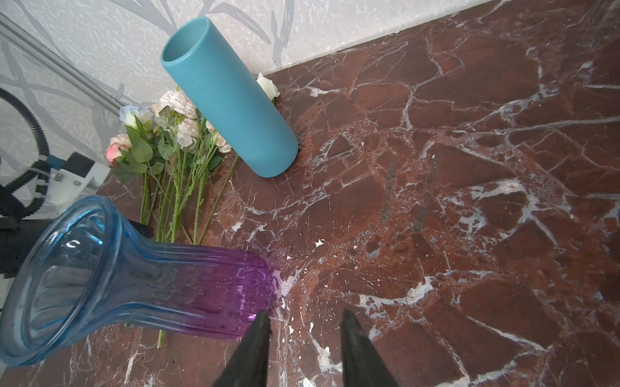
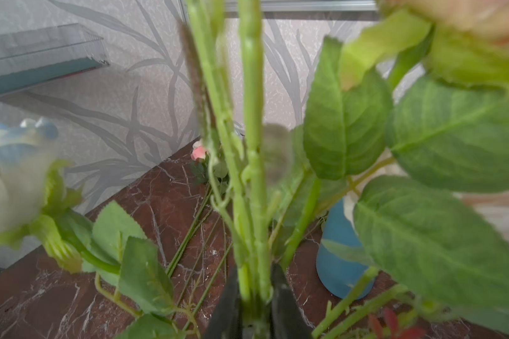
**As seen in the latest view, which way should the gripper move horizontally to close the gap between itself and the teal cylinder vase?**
right

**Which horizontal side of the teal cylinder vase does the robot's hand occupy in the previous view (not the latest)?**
right

